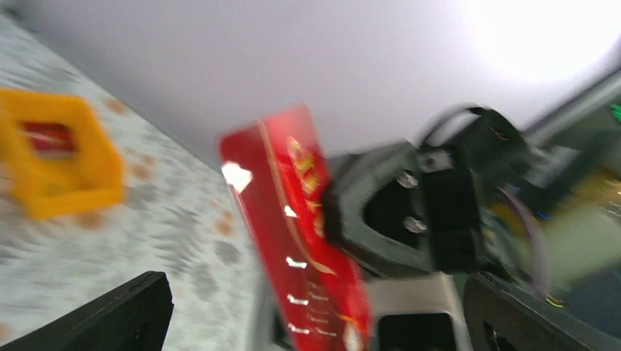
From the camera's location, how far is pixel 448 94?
73.9cm

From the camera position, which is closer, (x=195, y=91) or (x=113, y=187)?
(x=113, y=187)

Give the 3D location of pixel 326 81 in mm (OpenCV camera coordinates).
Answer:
(33, -215, 731)

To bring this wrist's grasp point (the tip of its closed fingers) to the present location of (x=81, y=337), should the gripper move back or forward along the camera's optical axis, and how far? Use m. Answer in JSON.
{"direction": "back", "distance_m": 0.033}

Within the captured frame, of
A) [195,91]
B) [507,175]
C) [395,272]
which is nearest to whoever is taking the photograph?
[395,272]

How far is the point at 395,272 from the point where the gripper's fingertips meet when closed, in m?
0.046

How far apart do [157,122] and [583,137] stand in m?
0.980

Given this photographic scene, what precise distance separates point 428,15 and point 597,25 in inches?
13.92

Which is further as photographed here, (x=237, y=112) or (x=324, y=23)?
(x=237, y=112)

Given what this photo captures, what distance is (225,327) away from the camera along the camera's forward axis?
0.530 metres

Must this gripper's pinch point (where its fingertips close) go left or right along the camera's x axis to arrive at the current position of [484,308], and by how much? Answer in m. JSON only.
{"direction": "right", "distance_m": 0.044}

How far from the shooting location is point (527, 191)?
0.791m

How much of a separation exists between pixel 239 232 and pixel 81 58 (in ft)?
1.683

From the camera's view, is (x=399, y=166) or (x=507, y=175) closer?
(x=399, y=166)

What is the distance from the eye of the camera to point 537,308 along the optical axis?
2.65 inches

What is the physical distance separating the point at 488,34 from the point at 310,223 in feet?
2.449

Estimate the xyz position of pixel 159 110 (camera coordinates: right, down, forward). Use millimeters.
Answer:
(-371, -157, 767)

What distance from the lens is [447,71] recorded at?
709mm

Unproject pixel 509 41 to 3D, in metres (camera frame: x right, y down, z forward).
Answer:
(0.421, -0.284, 0.668)

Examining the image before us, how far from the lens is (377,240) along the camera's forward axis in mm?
112

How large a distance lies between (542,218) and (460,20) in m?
0.477

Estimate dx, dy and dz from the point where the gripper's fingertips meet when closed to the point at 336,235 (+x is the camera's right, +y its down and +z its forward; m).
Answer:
(0.006, -0.016, 0.002)

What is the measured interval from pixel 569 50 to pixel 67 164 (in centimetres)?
99.4

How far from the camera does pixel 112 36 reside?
2.227 ft

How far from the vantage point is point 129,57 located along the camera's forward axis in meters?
0.702

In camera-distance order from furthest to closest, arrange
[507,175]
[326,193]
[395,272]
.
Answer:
[507,175], [395,272], [326,193]

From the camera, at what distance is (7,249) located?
1.251 feet
